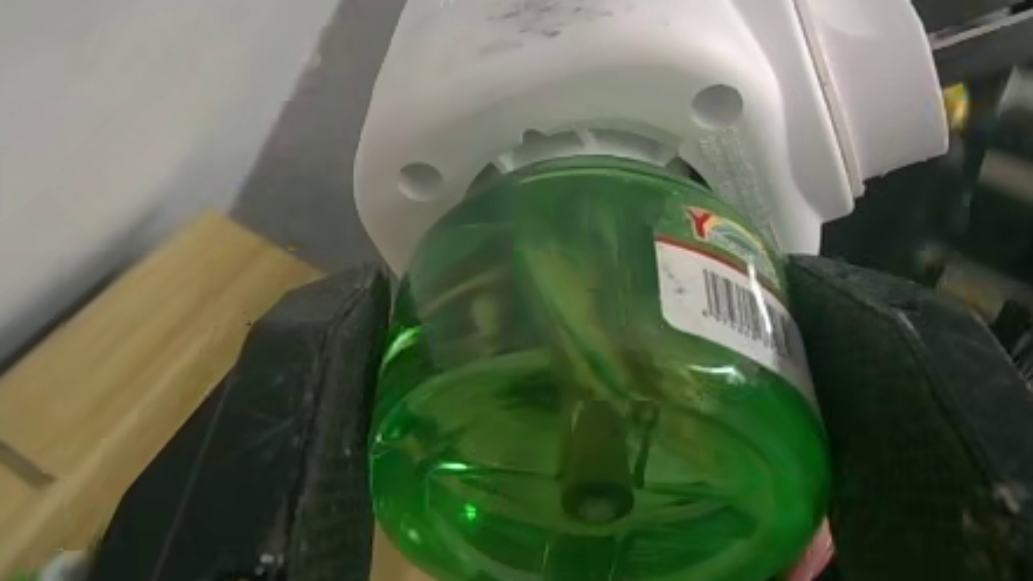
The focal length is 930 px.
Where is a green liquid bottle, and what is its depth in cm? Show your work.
Location: (598, 441)
Edges: (380, 387), (809, 387)
Size in pixels = 809 − 380 = 429 px
Actual size ≈ 3.7 cm
Distance from the camera = focal length × actual size ÷ size in pixels = 930 × 3.7 ÷ 429 = 8.0 cm
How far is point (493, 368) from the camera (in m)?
0.076
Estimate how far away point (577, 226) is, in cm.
8.4
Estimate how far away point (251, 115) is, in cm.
62.2
